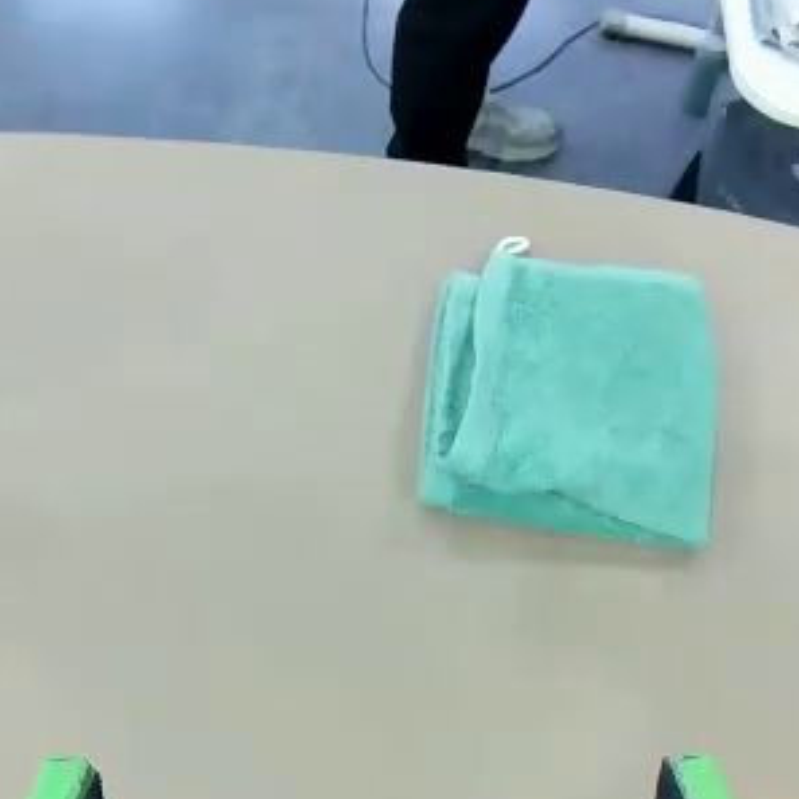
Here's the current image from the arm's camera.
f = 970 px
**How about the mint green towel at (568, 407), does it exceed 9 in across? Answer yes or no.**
No.

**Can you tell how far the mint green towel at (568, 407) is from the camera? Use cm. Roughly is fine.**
Estimated at 56 cm.

